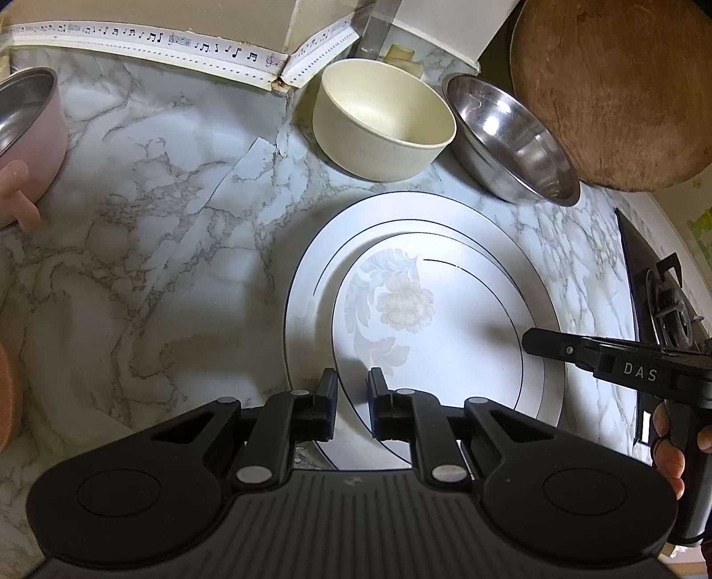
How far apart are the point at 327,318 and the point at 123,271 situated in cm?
12.8

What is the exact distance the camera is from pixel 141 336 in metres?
0.16

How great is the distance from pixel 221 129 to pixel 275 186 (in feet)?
0.24

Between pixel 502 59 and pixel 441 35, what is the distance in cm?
8.6

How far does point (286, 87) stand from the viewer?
0.19m

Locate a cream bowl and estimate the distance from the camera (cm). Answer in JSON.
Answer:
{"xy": [382, 120], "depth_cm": 27.4}

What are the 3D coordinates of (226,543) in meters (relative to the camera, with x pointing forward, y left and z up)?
(0.039, 0.020, -0.039)

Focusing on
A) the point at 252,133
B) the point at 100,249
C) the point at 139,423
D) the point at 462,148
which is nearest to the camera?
the point at 139,423

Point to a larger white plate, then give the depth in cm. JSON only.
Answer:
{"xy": [321, 267], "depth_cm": 17.6}

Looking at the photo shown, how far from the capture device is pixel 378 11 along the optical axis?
9.63 inches

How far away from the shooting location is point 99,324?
151 mm

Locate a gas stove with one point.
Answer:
[668,293]

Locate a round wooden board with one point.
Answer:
(613, 89)

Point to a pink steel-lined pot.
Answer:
(26, 133)

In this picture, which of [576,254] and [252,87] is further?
[576,254]

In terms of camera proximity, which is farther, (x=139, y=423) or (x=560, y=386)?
(x=560, y=386)

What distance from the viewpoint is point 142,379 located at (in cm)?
15.0

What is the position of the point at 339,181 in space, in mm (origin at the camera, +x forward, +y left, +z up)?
(242, 10, 87)

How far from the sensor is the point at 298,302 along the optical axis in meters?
0.16

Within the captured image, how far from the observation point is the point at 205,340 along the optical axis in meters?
0.17

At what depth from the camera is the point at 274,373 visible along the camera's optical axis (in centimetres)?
17.7

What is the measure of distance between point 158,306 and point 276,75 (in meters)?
0.17

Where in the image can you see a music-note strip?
[147,42]
